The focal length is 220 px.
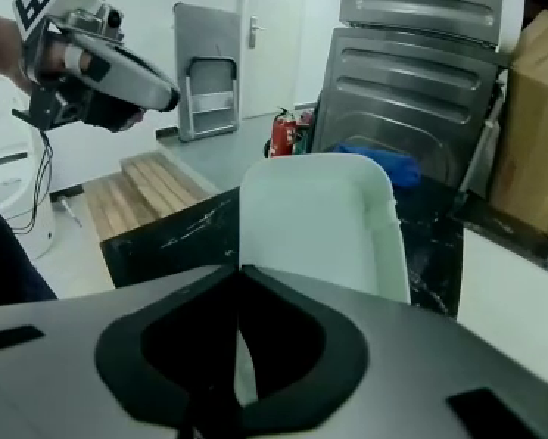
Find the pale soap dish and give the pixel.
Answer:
(321,223)

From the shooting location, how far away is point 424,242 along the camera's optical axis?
0.26 meters

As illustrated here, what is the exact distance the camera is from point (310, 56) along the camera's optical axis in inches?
107.38

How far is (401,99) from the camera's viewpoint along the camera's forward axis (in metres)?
0.56

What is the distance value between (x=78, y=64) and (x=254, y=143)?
1890 millimetres

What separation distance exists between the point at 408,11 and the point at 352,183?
2.231 feet

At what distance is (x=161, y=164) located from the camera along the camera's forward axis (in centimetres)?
160.2

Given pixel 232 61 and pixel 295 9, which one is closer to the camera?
pixel 232 61

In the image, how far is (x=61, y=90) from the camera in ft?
0.43

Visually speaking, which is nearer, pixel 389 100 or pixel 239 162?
pixel 389 100

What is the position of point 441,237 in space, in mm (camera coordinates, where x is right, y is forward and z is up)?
(217, 270, -34)

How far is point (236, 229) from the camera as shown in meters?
0.24

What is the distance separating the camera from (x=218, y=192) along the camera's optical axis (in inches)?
51.46

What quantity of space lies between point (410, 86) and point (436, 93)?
0.258ft

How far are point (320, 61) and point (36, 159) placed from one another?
12.493 ft

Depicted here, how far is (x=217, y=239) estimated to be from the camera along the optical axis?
0.22 meters

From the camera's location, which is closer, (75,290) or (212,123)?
(75,290)

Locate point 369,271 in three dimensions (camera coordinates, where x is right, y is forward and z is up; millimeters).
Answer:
(60, 143, -35)
